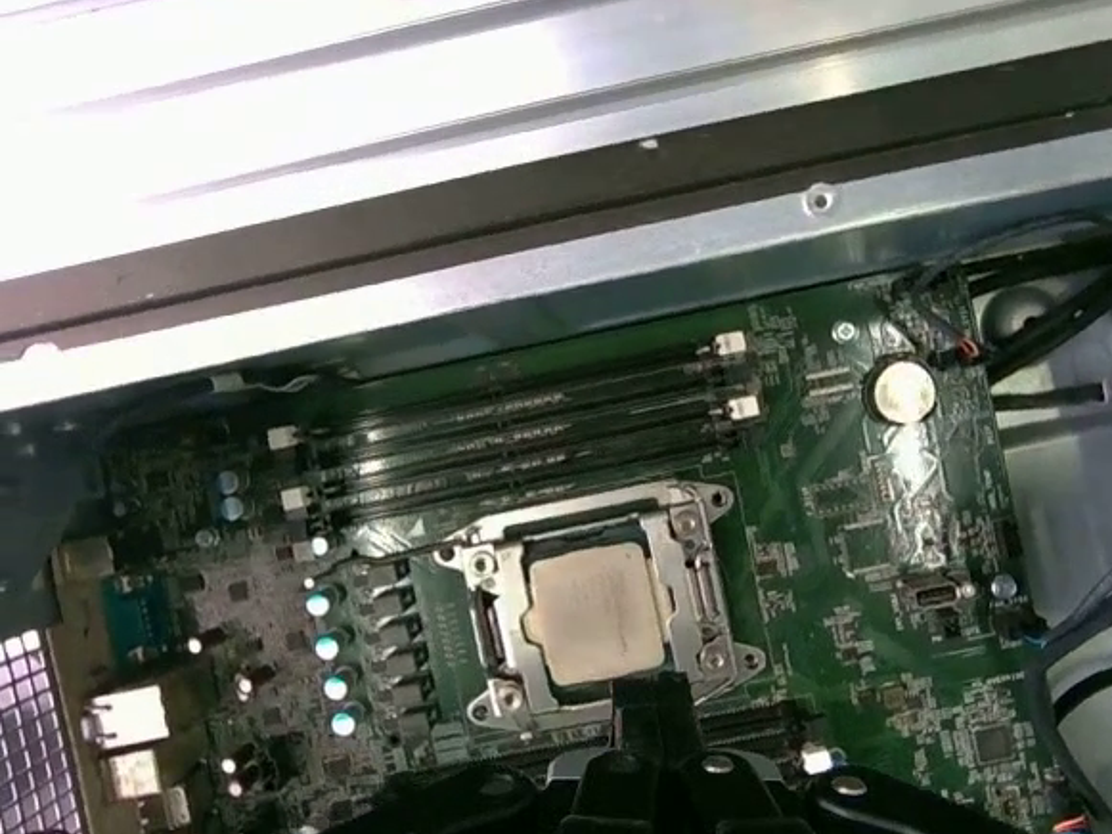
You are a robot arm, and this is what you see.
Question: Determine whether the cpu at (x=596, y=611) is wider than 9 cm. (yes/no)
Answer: No.

